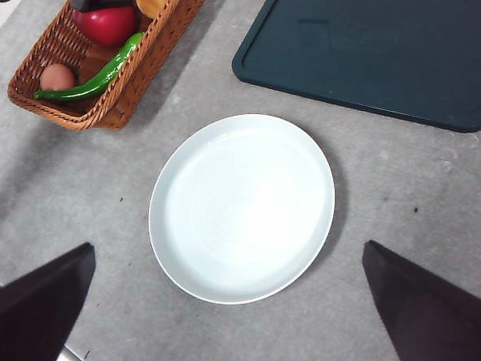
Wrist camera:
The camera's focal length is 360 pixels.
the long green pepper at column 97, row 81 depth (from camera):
45 centimeters
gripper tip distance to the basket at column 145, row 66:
37 centimeters
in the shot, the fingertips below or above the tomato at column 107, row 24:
Below
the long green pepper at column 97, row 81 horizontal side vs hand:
Left
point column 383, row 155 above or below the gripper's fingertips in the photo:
Above
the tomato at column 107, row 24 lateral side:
Left
